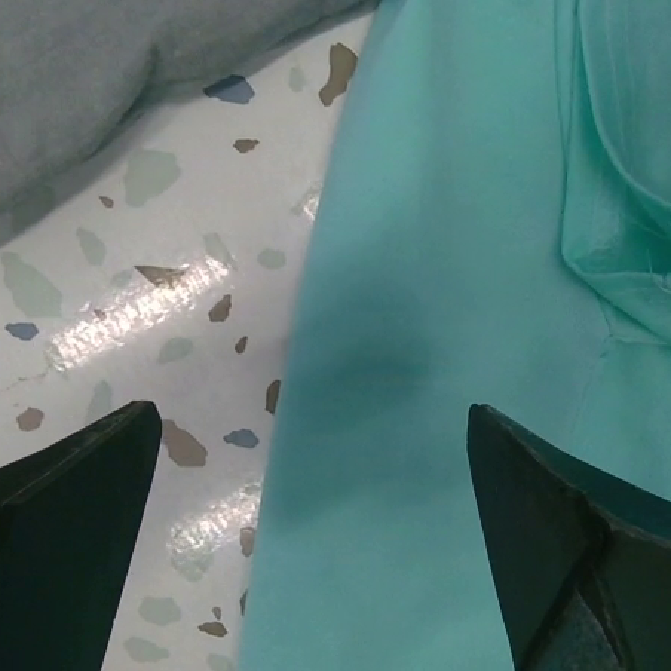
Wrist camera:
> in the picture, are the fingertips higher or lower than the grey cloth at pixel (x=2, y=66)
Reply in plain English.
The fingertips are lower in the picture.
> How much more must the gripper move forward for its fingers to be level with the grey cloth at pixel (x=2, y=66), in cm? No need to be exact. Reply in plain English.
Looking down the gripper's axis, the fingertips are behind the grey cloth at pixel (x=2, y=66) by 9cm.
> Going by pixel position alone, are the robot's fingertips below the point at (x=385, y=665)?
No.
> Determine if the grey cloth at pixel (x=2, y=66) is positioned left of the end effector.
yes
